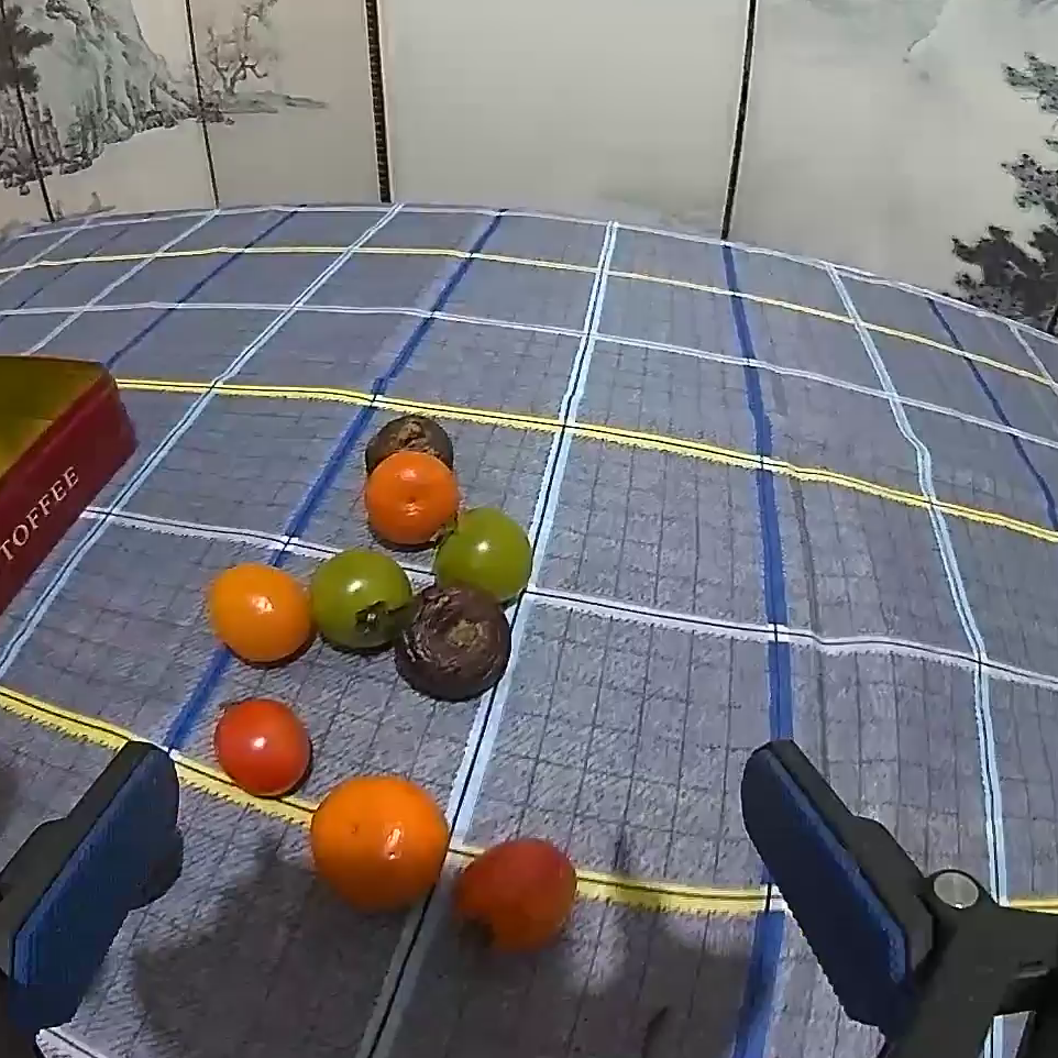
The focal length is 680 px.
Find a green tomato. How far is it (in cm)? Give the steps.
Position in the image: (486, 551)
Edges: (444, 538), (532, 565)
Size in the image = sqrt((532 - 444)^2 + (565 - 538)^2) = 92 px
Real size: about 3.3 cm
Depth = focal length * real size / size in the image = 680 * 3.3 / 92 = 24.4 cm
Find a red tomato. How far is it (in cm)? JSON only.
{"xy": [260, 739], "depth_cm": 19.6}
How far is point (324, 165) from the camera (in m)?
0.936
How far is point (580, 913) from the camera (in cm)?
17.9
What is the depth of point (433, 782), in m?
0.210
